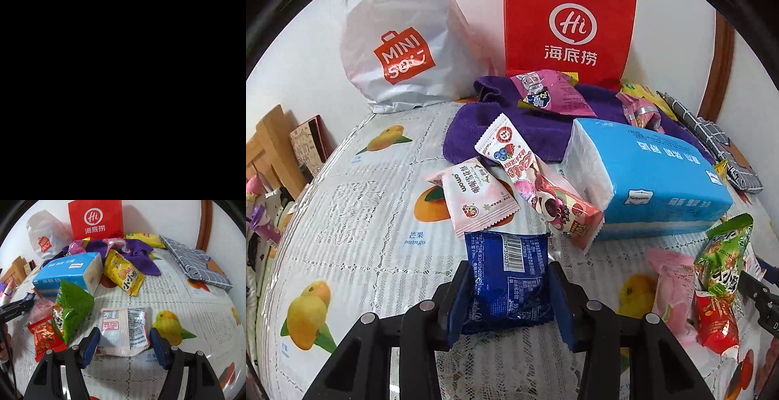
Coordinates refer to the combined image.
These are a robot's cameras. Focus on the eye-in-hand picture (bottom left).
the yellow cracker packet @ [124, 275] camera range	6.1 in
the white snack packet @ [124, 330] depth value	4.2 in
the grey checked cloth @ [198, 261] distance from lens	9.8 in
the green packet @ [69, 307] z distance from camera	4.1 in
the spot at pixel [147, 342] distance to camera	3.9 in
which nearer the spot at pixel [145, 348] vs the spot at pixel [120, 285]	The spot at pixel [145, 348]
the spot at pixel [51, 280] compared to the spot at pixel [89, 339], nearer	The spot at pixel [89, 339]
